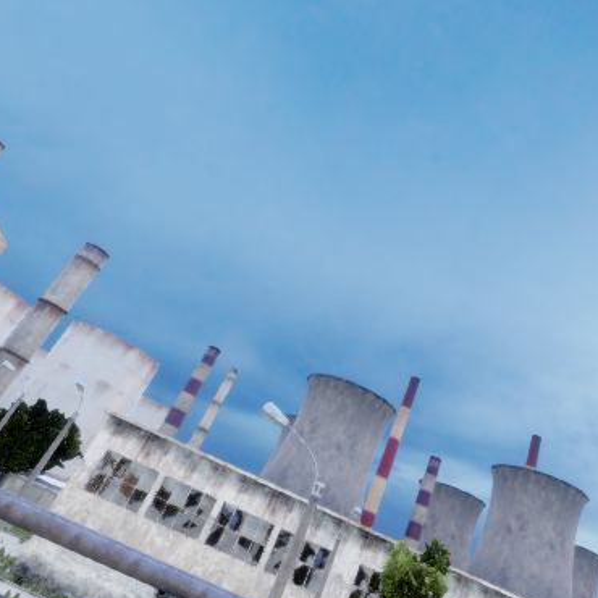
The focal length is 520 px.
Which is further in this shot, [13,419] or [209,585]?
[13,419]

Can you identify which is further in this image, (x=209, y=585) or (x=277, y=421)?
(x=209, y=585)

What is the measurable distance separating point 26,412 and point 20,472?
622cm

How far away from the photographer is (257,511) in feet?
118

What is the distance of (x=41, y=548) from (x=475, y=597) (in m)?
27.3

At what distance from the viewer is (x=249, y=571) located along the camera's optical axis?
114ft

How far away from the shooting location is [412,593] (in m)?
19.1

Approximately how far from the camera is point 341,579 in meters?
34.9

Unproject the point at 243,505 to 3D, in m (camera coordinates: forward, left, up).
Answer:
(35.90, 3.09, -13.20)

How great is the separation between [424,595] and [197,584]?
8.12m

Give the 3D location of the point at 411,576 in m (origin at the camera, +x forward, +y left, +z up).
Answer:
(19.37, -4.34, -10.00)

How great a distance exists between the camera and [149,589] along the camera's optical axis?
1334 inches

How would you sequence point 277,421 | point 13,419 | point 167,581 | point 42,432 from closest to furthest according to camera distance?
point 277,421 → point 167,581 → point 13,419 → point 42,432

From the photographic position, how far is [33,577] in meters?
33.6

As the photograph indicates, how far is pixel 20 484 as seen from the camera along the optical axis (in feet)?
174

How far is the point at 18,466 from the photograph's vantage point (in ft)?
175

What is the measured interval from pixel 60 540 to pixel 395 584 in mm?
11591

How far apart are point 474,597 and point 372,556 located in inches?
295

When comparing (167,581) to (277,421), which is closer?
(277,421)

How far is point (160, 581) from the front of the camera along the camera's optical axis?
16.8m

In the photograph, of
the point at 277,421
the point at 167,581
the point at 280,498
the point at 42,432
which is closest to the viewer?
the point at 277,421

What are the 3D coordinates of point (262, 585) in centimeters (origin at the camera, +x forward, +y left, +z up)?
(3439, 172, -1755)

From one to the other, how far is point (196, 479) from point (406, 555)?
19.4 metres
